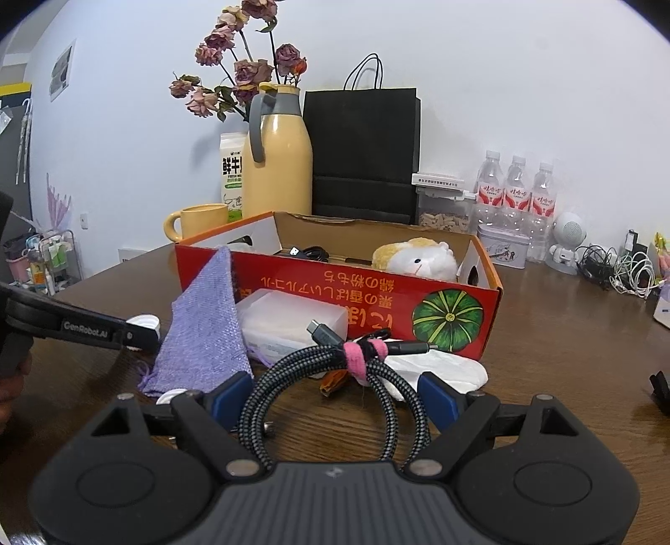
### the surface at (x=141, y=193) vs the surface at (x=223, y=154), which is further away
surface at (x=141, y=193)

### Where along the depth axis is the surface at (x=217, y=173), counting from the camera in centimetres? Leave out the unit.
83.5

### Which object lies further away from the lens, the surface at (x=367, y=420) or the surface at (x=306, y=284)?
surface at (x=306, y=284)

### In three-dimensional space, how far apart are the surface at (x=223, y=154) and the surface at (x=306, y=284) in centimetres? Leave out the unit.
51.1

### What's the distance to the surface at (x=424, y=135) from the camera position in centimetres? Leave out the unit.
61.5

